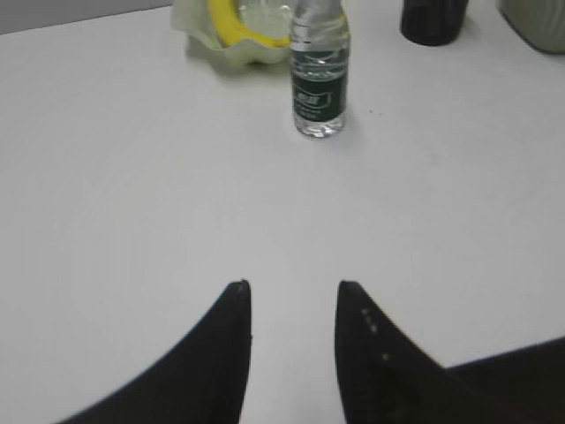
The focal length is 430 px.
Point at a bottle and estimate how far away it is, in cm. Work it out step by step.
Pixel: (319, 74)
Edges: (290, 69), (348, 69)
Apparent size = 348 − 290 = 58 px
Physical size ≈ 5.5 cm
Depth = focal length × physical size / apparent size = 430 × 5.5 / 58 = 40.8 cm
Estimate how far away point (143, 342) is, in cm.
34.7
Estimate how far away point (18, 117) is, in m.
0.514
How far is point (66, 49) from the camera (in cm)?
59.1
